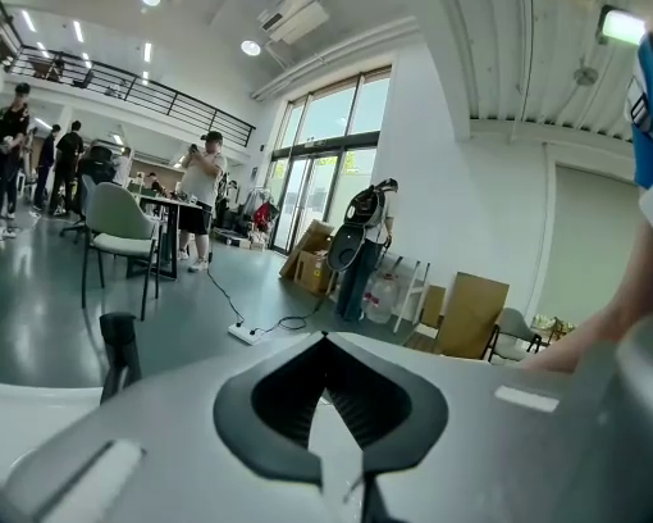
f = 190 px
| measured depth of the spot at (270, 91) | 4247 millimetres |
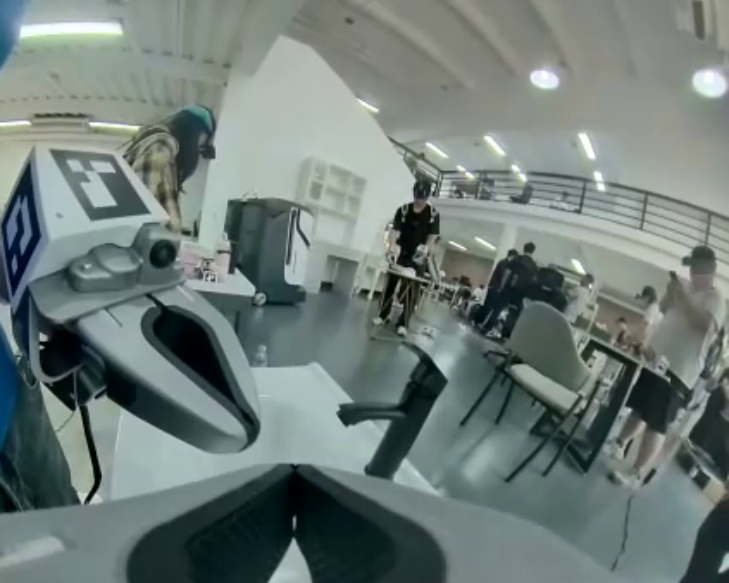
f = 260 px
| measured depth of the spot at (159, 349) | 101 millimetres |
